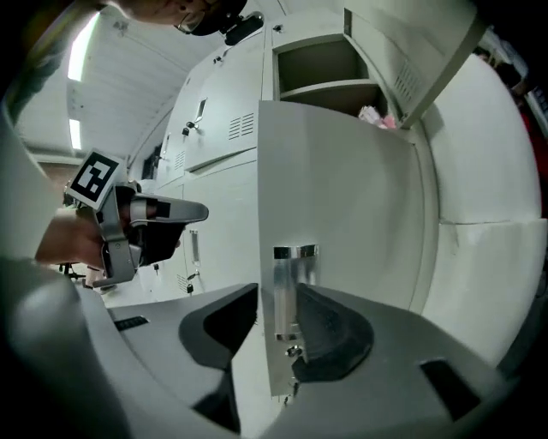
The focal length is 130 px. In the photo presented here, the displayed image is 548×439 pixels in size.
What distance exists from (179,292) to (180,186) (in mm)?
412

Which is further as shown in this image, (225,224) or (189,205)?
(225,224)

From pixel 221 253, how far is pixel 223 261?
0.02 meters

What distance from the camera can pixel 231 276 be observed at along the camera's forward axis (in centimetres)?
29.2

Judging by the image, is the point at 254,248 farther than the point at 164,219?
Yes

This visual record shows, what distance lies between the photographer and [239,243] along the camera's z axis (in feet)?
0.91

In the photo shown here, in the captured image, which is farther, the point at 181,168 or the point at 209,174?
the point at 181,168

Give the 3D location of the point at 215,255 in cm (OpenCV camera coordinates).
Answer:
(-15.3, 8.7, 30.9)

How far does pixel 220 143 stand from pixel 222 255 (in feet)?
0.93

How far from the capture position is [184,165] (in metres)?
0.35

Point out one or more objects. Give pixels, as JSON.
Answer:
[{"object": "chrome handle", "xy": [289, 265]}]

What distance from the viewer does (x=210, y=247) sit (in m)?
0.31

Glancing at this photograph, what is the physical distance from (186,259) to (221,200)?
0.816ft

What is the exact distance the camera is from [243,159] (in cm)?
26.2

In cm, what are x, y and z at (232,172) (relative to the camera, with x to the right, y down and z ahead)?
(-9.6, -10.8, 27.5)

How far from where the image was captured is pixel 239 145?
0.870 ft

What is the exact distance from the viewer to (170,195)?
399 millimetres

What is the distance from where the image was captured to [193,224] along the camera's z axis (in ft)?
1.10
